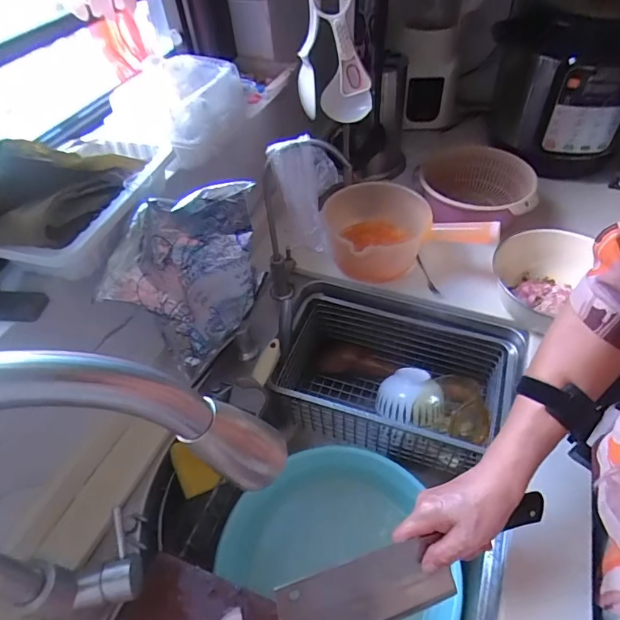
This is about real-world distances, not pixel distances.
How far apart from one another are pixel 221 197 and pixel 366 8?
17.57 inches

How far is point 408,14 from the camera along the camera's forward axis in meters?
0.82

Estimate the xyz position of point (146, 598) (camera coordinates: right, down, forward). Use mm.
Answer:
(-181, 320, 479)

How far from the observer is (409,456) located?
687 mm

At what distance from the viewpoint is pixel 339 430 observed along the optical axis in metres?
0.76

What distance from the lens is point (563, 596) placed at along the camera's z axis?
441 mm

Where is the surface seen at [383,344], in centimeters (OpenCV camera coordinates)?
(14.2, 6.7, 83.2)

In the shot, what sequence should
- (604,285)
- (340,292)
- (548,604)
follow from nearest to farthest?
(604,285) → (548,604) → (340,292)

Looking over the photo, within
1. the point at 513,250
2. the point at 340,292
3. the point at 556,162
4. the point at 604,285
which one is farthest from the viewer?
the point at 556,162

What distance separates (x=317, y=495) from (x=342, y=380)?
0.735 ft

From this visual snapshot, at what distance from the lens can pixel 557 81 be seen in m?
0.80

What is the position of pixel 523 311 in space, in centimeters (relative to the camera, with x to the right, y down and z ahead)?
(32.9, 0.2, 65.8)

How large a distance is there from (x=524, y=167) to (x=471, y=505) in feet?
2.28

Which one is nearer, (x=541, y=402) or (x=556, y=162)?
(x=541, y=402)

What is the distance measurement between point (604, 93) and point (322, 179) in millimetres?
580

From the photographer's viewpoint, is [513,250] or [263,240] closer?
[513,250]

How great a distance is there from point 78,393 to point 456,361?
69.5 cm

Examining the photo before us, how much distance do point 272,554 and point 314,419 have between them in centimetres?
22.4

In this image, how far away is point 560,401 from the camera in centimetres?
40.0

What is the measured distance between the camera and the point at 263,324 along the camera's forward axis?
0.87m

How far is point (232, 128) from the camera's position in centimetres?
64.1

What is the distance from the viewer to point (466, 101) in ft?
3.79
